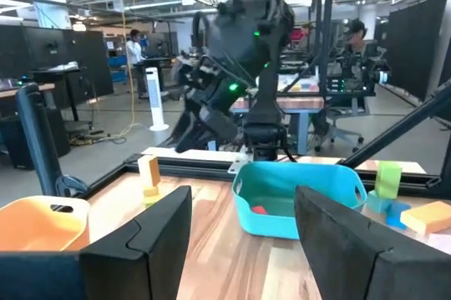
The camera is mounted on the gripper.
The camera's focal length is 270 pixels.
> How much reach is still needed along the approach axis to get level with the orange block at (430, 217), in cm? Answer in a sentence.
The remaining forward travel before the fingers are even with the orange block at (430, 217) is 16.2 cm.
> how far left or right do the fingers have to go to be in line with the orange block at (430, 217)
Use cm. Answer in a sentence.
The left/right gap between the gripper fingers and the orange block at (430, 217) measures 22.4 cm to the right.
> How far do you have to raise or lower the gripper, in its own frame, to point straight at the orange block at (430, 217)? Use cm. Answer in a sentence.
For the arm to point straight at the orange block at (430, 217), its up/down shift in the gripper's own frame is 11.7 cm down.
